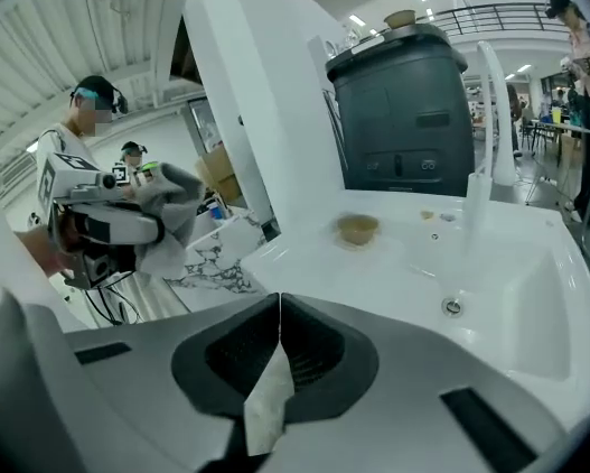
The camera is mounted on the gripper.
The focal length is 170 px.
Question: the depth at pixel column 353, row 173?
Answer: 0.770 metres.

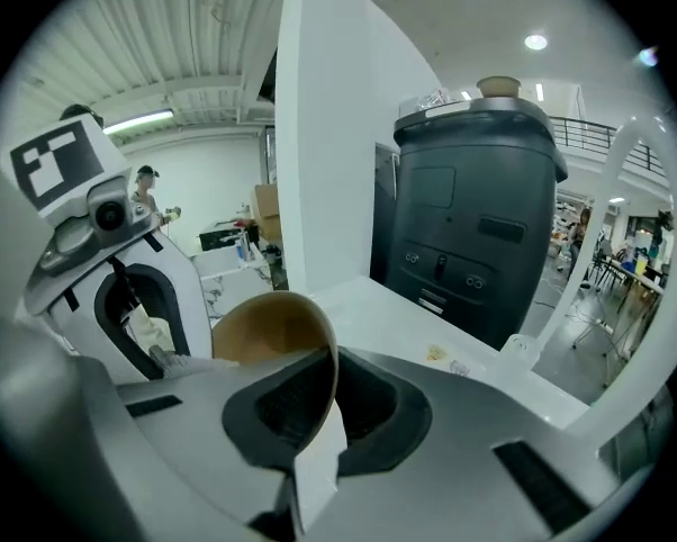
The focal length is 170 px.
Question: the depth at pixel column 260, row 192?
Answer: 1.245 metres.

